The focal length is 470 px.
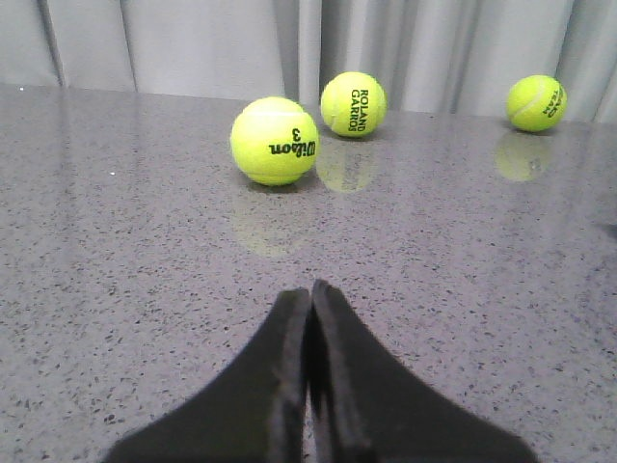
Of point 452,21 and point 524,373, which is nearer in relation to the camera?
point 524,373

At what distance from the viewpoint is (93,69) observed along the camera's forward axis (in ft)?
1.985

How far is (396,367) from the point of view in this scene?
7.6 cm

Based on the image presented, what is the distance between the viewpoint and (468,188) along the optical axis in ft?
1.296

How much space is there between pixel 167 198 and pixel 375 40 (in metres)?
0.376

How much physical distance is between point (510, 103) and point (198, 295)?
451 millimetres

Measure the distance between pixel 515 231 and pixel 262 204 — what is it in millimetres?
178

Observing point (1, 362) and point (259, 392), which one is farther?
point (1, 362)

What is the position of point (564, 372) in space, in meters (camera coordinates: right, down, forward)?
(0.112, 0.070, 0.211)

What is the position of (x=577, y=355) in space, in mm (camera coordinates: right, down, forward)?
(124, 66, 221)

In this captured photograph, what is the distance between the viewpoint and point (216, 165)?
1.336ft

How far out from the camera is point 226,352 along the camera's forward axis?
20.8cm

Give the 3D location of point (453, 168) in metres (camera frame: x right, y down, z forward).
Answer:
(0.133, -0.040, 0.439)

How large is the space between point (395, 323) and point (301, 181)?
179 mm

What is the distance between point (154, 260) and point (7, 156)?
220mm

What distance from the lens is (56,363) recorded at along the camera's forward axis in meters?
0.198

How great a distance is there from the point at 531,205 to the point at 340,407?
351 millimetres

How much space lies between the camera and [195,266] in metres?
0.267

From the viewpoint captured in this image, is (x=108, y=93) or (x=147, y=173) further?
(x=108, y=93)

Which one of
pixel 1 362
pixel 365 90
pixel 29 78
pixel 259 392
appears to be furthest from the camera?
pixel 29 78

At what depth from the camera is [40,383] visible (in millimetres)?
188

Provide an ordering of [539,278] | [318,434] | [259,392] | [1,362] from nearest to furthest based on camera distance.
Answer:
[259,392], [318,434], [1,362], [539,278]

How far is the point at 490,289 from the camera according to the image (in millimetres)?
264
